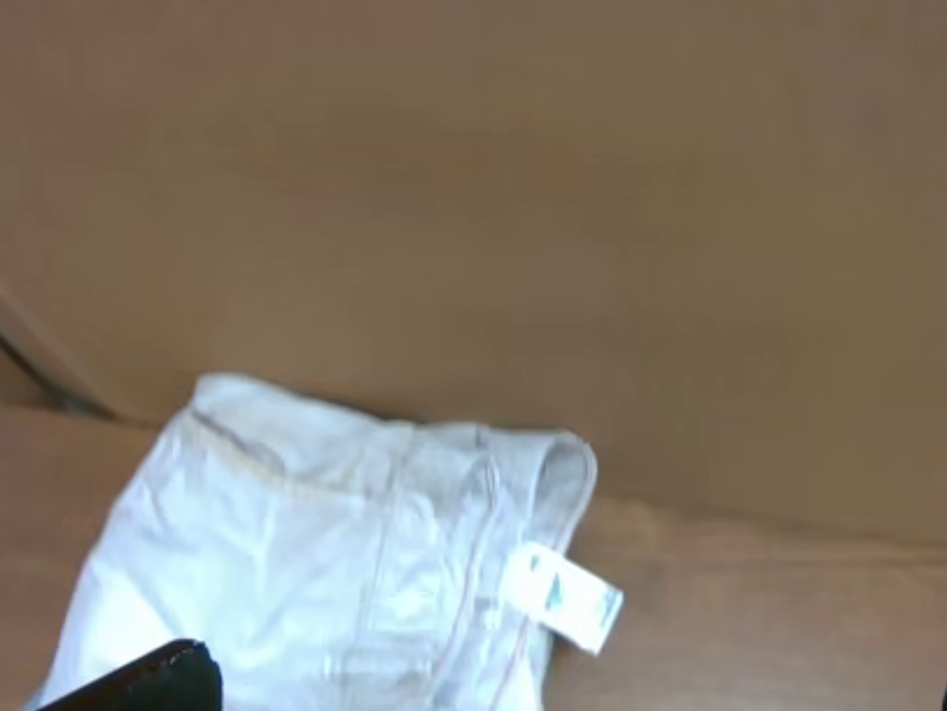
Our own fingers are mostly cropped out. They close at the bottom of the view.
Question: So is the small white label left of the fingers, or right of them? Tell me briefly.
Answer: Left, as far as I can tell.

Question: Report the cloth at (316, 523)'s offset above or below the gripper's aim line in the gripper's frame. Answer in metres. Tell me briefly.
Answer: Shift 0.18 m down.

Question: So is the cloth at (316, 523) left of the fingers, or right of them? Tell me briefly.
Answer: Left, as far as I can tell.

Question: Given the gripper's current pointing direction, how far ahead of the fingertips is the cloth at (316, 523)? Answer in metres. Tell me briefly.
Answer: Approximately 0.30 m.

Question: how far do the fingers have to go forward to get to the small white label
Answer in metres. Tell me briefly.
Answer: The small white label: 0.28 m.

